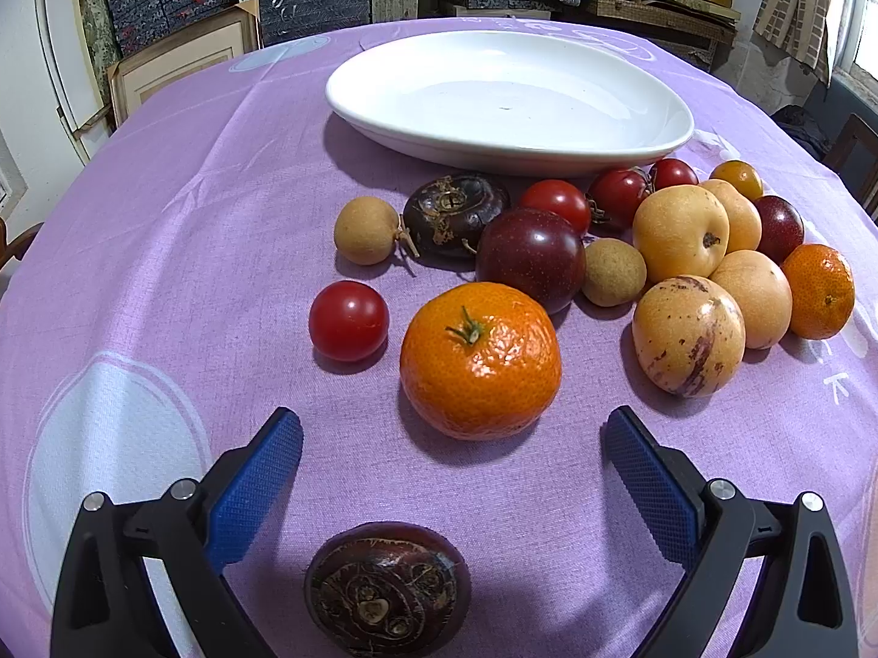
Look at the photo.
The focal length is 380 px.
Q: For grasp planning, which is the physically smaller object: the tangerine or the red cherry tomato located at x=348, y=320?
A: red cherry tomato
Q: Which way must the dark plum move to reach the white oval plate located at x=392, y=125, left or right?
A: left
Q: For the red cherry tomato located at x=348, y=320 to reach the location of the dark plum located at x=531, y=259, what distances along the camera's left/right, up/down and forward/back are needed? Use millimeters. Count right and up and forward as positive.
A: +58, +19, +4
